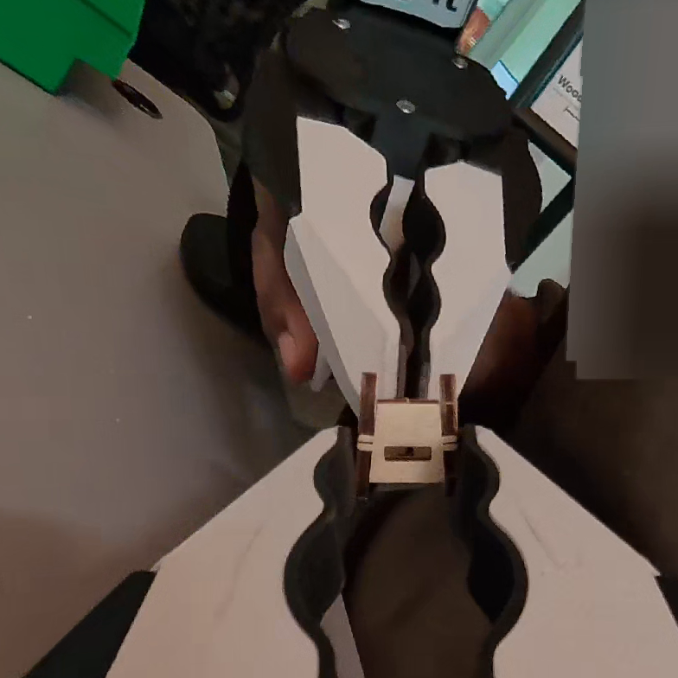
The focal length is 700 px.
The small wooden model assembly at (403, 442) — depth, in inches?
5.2 in
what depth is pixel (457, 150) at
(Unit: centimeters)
22.7 cm
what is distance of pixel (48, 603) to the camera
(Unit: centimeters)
16.6 cm
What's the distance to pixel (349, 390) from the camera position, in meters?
0.165 m
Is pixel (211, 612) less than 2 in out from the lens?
nope
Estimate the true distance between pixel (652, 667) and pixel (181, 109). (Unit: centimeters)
56.7 cm
